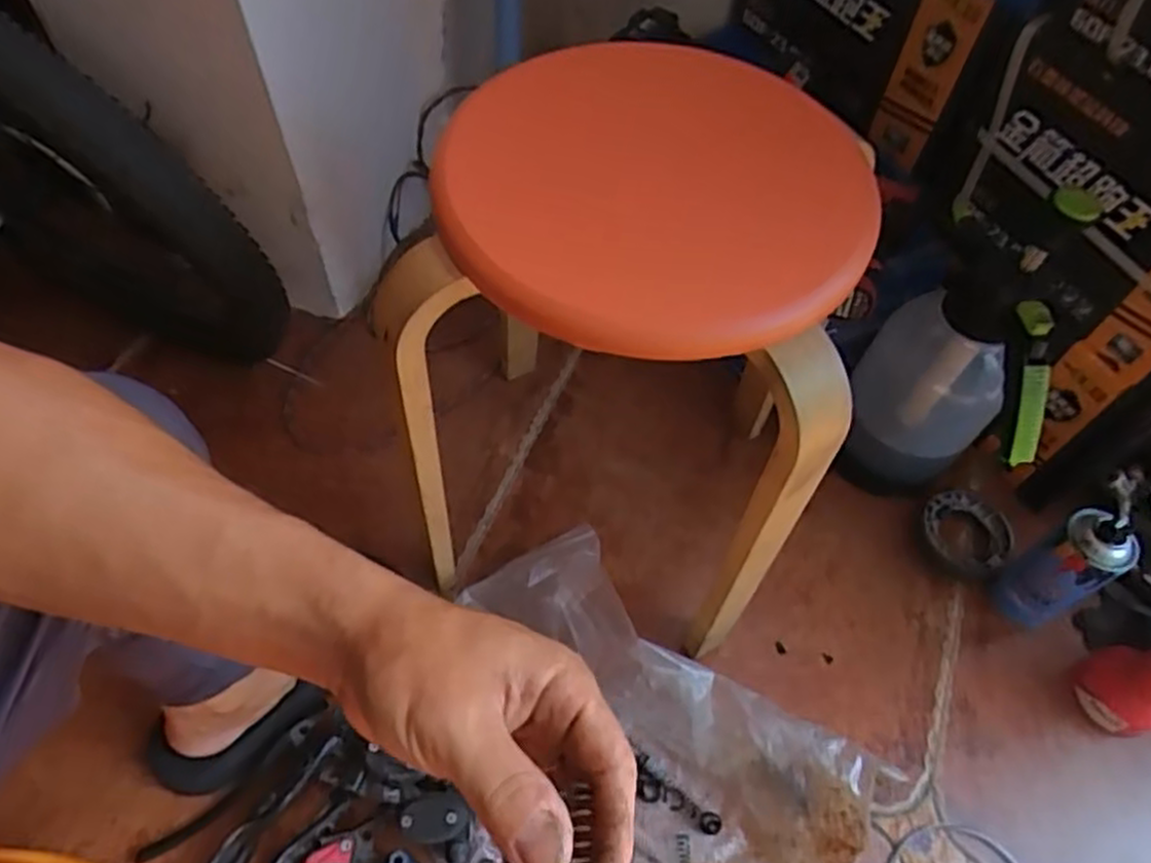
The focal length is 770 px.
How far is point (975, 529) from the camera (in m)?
0.848
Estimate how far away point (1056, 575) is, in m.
0.736
